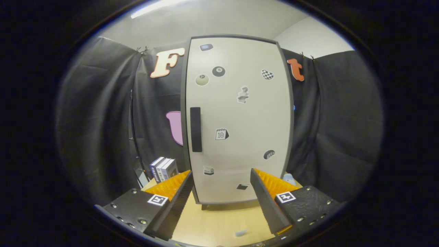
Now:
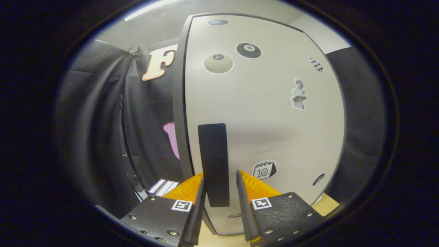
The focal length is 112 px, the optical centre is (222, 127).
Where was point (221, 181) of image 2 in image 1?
[198, 134]
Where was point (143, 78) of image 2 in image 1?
[151, 75]
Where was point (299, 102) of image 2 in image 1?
[242, 99]
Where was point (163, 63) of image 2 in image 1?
[168, 64]
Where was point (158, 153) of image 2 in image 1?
[160, 136]
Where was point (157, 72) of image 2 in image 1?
[163, 72]
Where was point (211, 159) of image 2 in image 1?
[194, 122]
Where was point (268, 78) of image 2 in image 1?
[225, 87]
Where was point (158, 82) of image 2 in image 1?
[163, 79]
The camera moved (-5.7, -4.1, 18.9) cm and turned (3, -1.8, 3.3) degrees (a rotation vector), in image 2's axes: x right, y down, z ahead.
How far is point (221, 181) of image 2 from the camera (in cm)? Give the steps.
In image 1: (198, 134)
Lens distortion: too large to triangulate
Depth ≈ 13.7 cm
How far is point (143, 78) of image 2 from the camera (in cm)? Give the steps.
In image 1: (151, 75)
Lens distortion: too large to triangulate
Depth ≈ 56.2 cm
